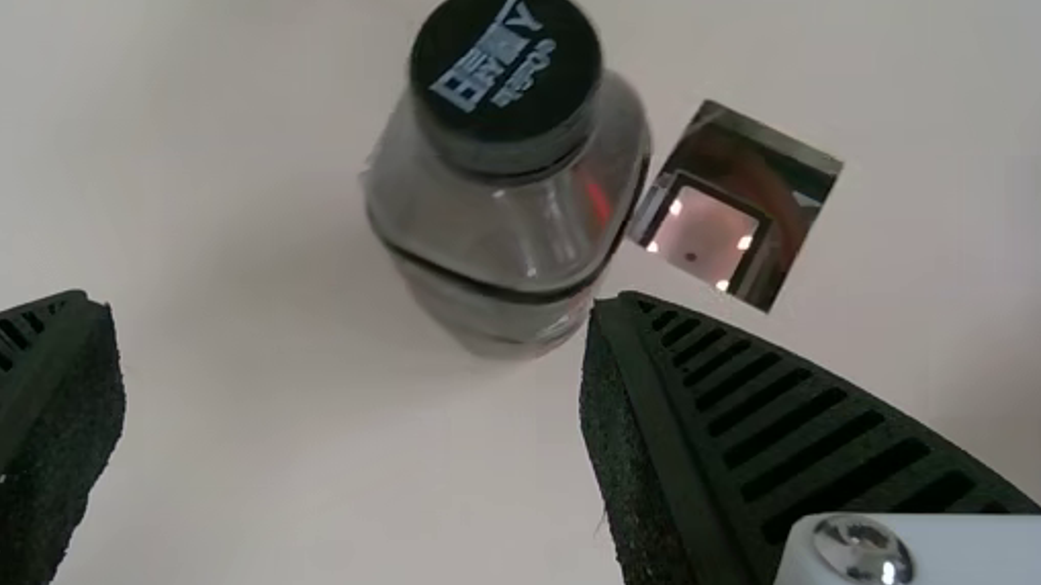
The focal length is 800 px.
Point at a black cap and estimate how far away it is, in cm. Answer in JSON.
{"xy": [508, 64], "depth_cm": 15.4}
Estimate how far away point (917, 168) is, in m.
0.305
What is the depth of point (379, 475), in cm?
29.6
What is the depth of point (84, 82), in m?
0.364
